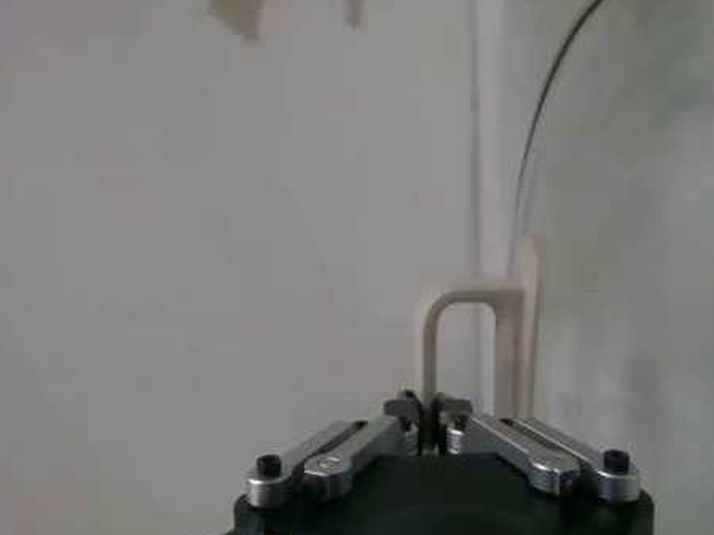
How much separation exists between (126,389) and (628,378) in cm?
60.0

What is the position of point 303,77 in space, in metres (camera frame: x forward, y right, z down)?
(0.599, -0.058, -0.212)

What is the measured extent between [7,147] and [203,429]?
392mm

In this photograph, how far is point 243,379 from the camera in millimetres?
662

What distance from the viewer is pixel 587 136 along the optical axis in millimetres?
295

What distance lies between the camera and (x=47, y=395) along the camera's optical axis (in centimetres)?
67.0

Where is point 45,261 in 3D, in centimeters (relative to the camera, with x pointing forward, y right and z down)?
(63.5, -36.1, -0.6)

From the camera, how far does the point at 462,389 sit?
2.144ft

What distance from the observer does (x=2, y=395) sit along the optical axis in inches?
26.29

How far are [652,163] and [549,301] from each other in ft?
0.533

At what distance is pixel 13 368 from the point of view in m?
0.660

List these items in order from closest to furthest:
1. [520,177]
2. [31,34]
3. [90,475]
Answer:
[520,177] < [31,34] < [90,475]

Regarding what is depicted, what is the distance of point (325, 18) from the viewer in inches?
23.11

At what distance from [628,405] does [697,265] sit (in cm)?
9.0

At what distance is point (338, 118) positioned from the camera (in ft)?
1.987

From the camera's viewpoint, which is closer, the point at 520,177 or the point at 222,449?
the point at 520,177

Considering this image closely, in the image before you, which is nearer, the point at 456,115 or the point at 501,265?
the point at 501,265

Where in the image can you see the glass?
(713,271)
